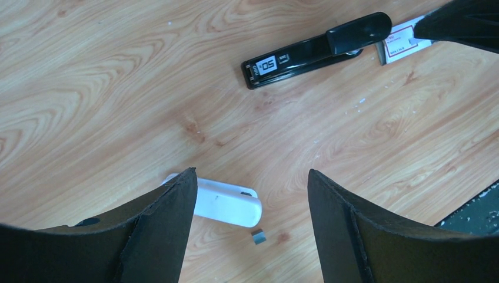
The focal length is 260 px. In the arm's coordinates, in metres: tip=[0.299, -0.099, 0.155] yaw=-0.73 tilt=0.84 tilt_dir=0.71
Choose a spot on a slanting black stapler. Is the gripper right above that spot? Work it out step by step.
Slanting black stapler: pixel (336, 46)
Spot straight below the gripper: (232, 151)
Gap right in the picture ~ 0.094 m
Gap up in the picture ~ 0.107 m
Picture right, in the arm's axes = (cos(yaw), sin(yaw)) = (cos(-0.73), sin(-0.73)) = (0.745, -0.667)
Picture up, in the arm's axes = (-sin(yaw), cos(yaw)) = (0.667, 0.745)
Move = gap right * picture right + gap up * picture up = 0.094 * (0.745, -0.667) + 0.107 * (0.667, 0.745) = (0.141, 0.017) m
Goal = tip + move = (0.299, -0.099) + (0.141, 0.017) = (0.440, -0.082) m
Distance to move = sqrt(0.141**2 + 0.017**2) = 0.142 m
Lined up (within 0.02 m)? 0.142 >= 0.02, so no
